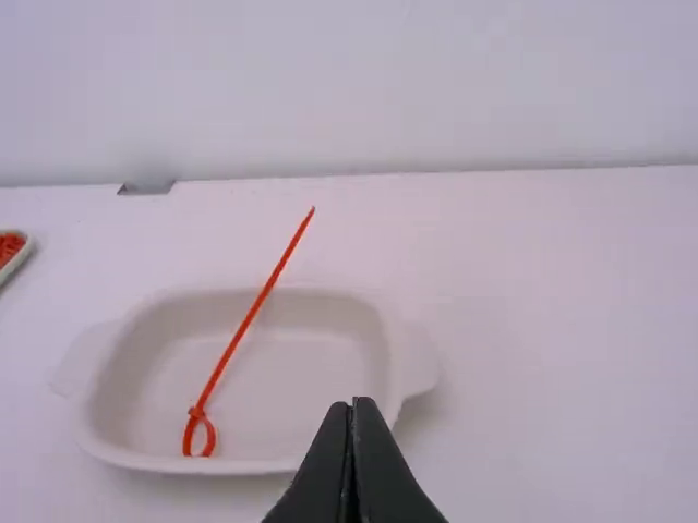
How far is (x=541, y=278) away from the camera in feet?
1.269

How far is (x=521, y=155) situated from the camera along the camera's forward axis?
1.842ft

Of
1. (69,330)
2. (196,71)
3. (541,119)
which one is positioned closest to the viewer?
(69,330)

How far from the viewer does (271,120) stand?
0.524m

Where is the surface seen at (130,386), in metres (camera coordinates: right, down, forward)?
(-0.152, 0.083, 0.294)

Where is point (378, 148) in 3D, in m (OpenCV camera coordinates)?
(0.037, -0.152, 0.551)

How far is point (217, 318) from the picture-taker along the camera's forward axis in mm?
336

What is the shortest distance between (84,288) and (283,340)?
0.202m

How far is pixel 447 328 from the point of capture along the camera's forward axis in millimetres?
341

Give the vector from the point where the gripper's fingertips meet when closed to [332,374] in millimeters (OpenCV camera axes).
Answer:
(-14, 42, 209)

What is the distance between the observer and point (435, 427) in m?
0.273

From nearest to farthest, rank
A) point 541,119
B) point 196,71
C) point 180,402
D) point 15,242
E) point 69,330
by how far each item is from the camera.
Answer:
point 180,402 < point 69,330 < point 15,242 < point 196,71 < point 541,119

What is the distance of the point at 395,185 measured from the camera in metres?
0.525

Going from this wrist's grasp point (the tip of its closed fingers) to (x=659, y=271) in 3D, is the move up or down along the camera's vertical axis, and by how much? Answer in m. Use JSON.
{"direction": "up", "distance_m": 0.030}

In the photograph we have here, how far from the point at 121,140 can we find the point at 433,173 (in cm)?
39.6

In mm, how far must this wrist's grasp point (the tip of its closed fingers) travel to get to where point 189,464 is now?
168

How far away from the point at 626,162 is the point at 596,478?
477 millimetres

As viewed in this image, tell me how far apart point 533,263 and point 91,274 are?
1.380 feet

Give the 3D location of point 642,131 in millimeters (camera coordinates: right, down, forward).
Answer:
(376, -174, 544)

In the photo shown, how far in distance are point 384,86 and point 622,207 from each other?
0.305 m

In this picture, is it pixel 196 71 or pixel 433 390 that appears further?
pixel 196 71

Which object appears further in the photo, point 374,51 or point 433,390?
point 374,51

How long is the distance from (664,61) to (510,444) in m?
0.495

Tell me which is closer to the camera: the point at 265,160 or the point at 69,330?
the point at 69,330

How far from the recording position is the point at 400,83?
50.3cm

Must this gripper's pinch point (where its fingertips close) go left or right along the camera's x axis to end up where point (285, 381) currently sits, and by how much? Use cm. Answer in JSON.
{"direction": "left", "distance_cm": 4.7}

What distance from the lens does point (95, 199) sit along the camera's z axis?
51.4cm
